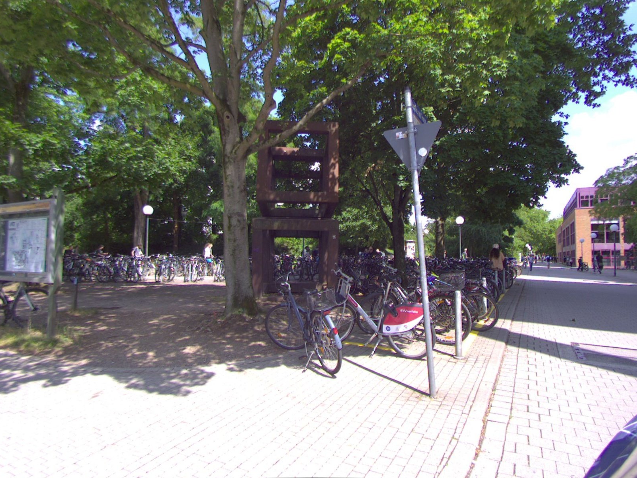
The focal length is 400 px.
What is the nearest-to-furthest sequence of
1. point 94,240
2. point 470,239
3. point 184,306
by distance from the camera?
point 184,306
point 94,240
point 470,239

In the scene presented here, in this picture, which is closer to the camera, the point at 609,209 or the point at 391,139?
the point at 391,139

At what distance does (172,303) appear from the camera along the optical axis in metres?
10.4

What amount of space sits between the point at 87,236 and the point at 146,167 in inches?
1245

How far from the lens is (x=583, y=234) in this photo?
62.9 meters

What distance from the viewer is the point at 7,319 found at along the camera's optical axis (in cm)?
812

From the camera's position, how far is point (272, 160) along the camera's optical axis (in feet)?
43.2

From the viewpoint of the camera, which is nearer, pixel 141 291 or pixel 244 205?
pixel 244 205

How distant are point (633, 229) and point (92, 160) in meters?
49.3

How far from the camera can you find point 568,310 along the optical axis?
922 centimetres

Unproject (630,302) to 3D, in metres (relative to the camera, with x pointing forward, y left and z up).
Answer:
(11.33, -8.87, -1.73)

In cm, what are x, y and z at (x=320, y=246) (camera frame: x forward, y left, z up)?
(4051, -15, -75)

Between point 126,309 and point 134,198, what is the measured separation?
22.2 metres

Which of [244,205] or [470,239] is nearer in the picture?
[244,205]

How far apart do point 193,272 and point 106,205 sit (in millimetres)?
18007

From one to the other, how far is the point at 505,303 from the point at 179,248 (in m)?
33.1

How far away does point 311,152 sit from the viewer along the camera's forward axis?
41.7 feet

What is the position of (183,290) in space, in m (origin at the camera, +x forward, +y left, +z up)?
(13.68, 4.69, -1.71)

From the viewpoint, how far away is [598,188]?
52.6 metres

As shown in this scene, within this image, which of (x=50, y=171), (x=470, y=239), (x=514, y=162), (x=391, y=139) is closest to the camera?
(x=391, y=139)

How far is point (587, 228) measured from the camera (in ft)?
206

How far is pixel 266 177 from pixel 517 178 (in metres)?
7.50

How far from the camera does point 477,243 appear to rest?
154 feet
